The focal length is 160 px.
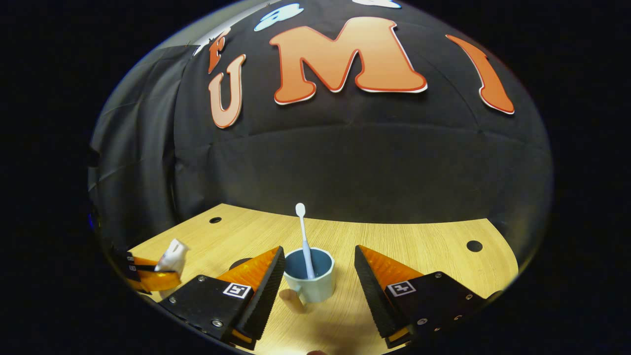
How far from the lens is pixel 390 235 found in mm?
358

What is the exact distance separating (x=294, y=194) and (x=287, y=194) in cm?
2.7

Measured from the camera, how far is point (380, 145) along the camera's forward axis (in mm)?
320

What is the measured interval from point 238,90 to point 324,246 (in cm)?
59.6

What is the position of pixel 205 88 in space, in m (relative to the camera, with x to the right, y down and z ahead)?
(-0.533, -0.510, 0.476)

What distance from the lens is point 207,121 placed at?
0.539 metres

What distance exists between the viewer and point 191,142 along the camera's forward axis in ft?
1.856

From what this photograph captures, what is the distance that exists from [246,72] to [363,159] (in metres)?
0.482

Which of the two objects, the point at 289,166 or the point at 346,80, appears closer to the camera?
the point at 346,80

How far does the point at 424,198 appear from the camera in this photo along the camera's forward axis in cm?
32.9

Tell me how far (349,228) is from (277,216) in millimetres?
260

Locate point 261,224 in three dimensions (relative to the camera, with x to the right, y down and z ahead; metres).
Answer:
(-0.184, 0.163, 0.489)

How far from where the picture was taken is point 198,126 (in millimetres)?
561

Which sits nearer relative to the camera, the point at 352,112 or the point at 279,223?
the point at 352,112

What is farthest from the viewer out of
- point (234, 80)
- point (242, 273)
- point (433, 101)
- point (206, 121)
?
point (206, 121)

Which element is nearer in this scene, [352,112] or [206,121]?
[352,112]

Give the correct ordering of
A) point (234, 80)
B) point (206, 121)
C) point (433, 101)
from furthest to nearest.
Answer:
point (206, 121)
point (234, 80)
point (433, 101)

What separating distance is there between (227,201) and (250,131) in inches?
16.92

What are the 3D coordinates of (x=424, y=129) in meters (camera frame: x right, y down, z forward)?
(0.230, -0.126, 0.259)

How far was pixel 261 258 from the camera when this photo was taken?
114 mm

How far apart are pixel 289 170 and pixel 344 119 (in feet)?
0.744

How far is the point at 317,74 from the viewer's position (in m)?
0.290

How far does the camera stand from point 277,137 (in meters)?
0.417
